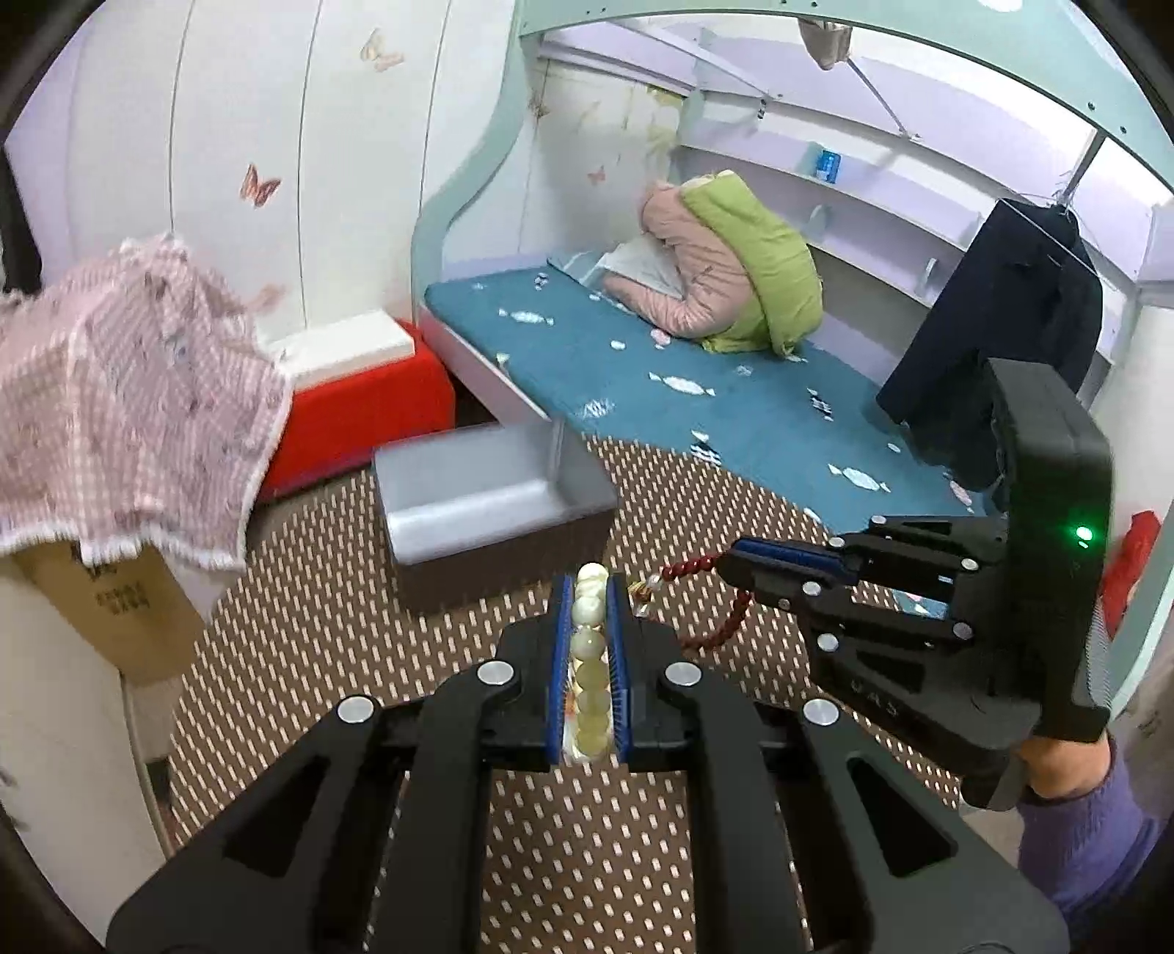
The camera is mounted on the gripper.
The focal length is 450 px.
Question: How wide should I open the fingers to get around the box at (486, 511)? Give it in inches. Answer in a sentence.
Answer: A grasp on the box at (486, 511) requires a jaw opening of about 4.5 inches.

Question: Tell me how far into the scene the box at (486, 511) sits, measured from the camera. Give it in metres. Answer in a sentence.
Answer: The range from the camera to the box at (486, 511) is 0.338 metres.

